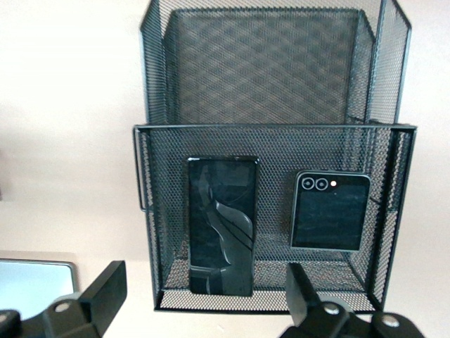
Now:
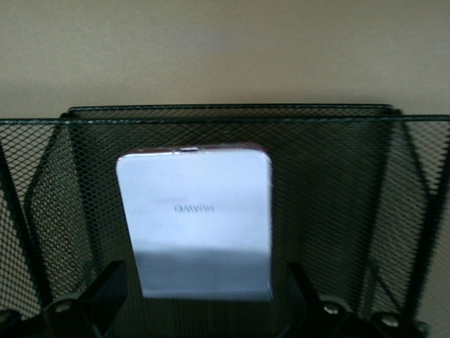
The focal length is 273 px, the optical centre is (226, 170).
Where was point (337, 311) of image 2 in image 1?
on the gripper
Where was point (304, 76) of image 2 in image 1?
out of view
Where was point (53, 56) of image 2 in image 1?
out of view
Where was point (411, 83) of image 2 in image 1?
out of view
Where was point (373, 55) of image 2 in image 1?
out of view
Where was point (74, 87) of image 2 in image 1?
out of view
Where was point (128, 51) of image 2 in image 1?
out of view
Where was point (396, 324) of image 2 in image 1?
on the gripper
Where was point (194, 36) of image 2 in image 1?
out of view
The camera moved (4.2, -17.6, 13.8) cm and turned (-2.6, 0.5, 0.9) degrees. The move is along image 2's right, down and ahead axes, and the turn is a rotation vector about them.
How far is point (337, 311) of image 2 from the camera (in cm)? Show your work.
In image 1: it moves with the camera, so can't triangulate
Estimated depth ~ 10.2 cm
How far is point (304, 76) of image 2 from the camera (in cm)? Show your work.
In image 1: out of view, so can't triangulate
Estimated depth ~ 19.7 cm
